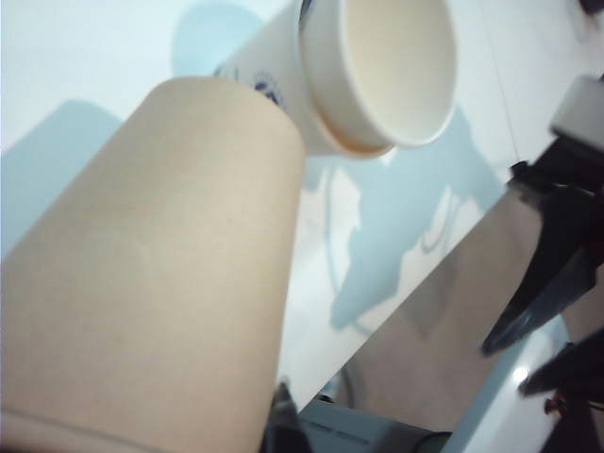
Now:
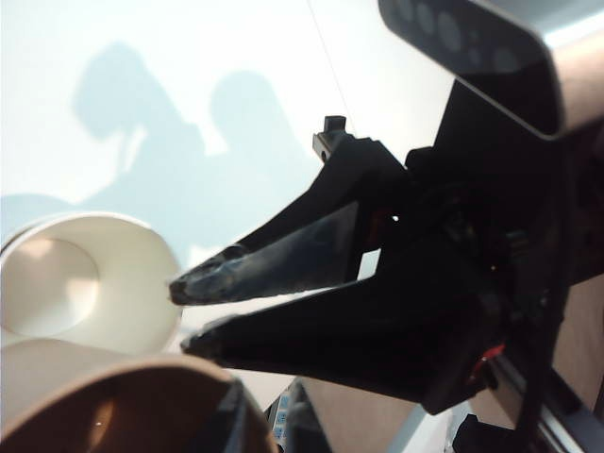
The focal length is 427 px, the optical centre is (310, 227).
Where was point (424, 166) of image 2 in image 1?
moved
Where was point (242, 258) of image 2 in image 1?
moved
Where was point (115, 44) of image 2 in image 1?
out of view
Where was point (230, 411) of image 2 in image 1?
on the gripper
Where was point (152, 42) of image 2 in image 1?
out of view
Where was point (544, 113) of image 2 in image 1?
moved
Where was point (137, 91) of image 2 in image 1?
out of view
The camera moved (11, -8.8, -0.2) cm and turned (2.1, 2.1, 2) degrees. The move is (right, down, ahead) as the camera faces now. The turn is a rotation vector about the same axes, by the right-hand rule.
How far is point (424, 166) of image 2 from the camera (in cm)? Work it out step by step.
Match in image 1: it moved, so can't triangulate
Depth by eye ≈ 16.1 cm
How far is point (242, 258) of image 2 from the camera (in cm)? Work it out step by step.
Match in image 1: it moved, so can't triangulate
Depth by eye ≈ 13.9 cm
